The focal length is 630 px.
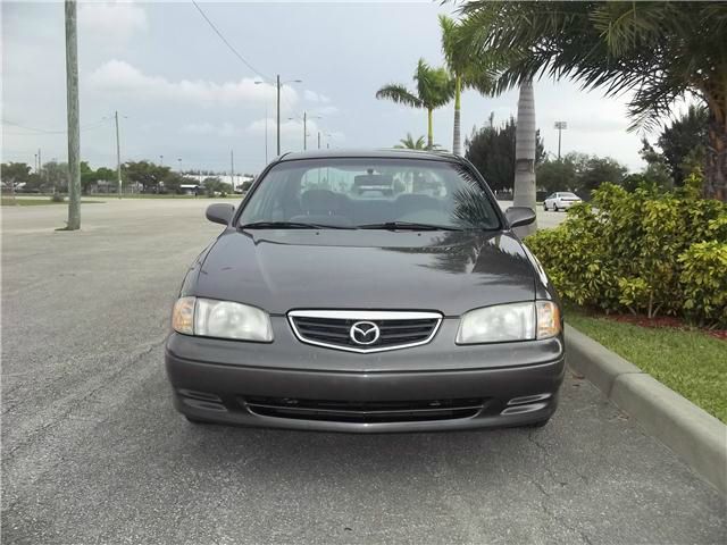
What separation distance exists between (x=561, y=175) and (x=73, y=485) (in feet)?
210

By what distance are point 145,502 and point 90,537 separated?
0.29 metres

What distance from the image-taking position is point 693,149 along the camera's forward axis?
36.2 meters

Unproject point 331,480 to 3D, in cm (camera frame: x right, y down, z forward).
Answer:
(-14, 93, 283)

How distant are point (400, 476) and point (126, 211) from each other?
1101 inches

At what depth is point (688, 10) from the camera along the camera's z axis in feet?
17.6

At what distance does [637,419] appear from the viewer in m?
3.49

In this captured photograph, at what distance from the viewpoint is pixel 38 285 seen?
802 centimetres

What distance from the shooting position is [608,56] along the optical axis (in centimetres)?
598

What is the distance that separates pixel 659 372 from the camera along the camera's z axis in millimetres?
3889

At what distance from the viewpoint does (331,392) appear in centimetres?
255

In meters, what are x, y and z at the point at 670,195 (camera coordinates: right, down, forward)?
(2.69, -0.67, 5.53)

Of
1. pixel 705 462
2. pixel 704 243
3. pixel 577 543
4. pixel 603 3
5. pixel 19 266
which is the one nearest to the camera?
pixel 577 543

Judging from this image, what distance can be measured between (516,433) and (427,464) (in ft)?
2.02

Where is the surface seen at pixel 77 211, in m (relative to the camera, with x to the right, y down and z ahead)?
(-7.62, -1.62, 16.88)

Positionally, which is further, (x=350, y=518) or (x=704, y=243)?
(x=704, y=243)

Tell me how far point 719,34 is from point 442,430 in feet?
15.3

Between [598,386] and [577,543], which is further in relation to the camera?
[598,386]

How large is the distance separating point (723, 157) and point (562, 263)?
74.6 inches

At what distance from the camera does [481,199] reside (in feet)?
13.6

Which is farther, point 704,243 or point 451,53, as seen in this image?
point 451,53

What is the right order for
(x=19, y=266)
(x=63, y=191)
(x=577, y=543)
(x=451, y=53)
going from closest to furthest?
1. (x=577, y=543)
2. (x=451, y=53)
3. (x=19, y=266)
4. (x=63, y=191)

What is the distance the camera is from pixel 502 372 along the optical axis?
103 inches
